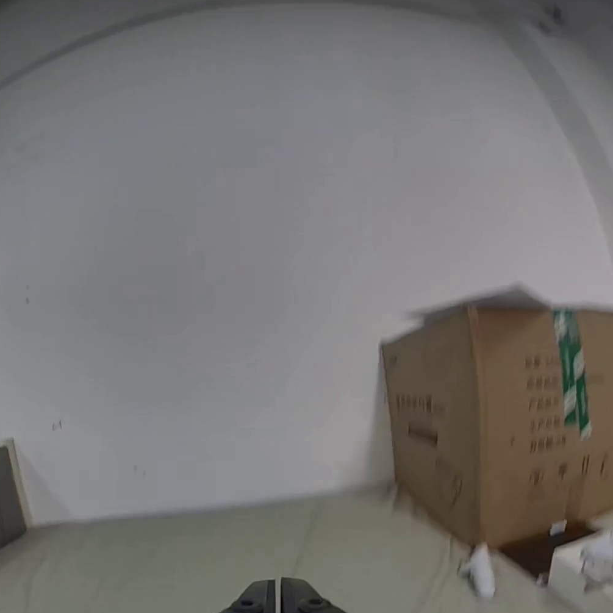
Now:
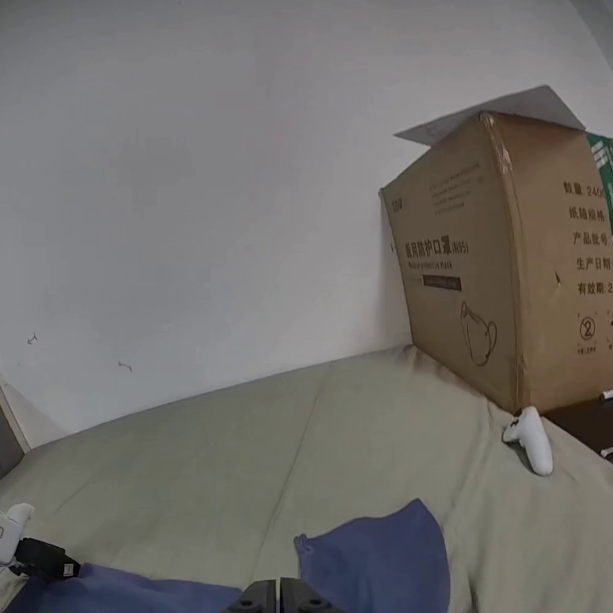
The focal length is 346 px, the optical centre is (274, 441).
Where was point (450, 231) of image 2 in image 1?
[433, 393]
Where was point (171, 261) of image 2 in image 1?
[194, 386]
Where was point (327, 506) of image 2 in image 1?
out of view
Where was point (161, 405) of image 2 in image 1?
[166, 512]
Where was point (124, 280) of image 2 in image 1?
[151, 394]
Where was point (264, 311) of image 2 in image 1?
[269, 443]
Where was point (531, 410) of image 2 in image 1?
[483, 547]
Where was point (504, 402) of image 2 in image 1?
[465, 538]
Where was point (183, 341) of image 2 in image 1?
[195, 459]
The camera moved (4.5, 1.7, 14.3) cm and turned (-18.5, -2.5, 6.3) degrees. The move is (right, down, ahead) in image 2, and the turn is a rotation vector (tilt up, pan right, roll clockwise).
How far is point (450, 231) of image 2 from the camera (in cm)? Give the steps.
In image 1: (433, 393)
Lens distortion: too large to triangulate
Estimated depth ≈ 53.9 cm
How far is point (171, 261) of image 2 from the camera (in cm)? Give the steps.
In image 1: (194, 386)
Lens distortion: too large to triangulate
Estimated depth ≈ 92.9 cm
